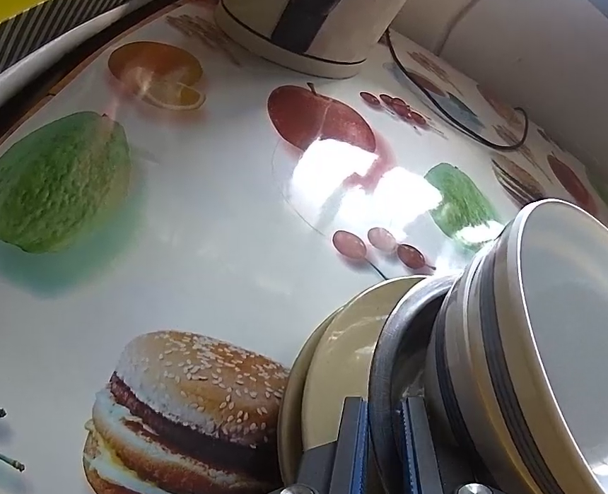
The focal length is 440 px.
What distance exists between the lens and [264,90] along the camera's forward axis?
292 millimetres

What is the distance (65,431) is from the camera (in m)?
0.127

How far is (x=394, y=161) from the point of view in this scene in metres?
0.306

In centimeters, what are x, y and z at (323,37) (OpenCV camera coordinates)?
(0.9, -16.2, 30.8)

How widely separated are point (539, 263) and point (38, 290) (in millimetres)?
190

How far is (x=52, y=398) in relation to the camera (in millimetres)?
132

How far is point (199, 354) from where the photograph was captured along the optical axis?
0.546 feet

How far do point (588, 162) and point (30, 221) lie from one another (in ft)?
2.372

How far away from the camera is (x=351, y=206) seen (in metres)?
0.256

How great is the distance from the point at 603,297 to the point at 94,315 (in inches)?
7.74

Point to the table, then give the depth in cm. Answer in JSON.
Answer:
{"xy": [186, 251], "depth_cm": 19.2}

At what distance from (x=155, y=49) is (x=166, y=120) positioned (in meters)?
0.080

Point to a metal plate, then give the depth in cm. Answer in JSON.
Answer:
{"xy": [387, 364], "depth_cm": 12.5}

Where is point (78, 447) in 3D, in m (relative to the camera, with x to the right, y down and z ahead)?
(-0.083, 0.066, 0.126)

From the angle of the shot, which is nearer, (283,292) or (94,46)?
(283,292)

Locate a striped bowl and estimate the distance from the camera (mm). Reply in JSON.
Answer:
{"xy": [582, 371], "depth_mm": 127}

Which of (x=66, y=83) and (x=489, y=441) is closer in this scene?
(x=489, y=441)

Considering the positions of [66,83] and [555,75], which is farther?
[555,75]

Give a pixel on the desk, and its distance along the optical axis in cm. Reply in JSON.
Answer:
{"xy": [214, 222], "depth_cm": 20.8}

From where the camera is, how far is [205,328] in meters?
0.174

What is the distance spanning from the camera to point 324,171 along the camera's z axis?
10.44 inches
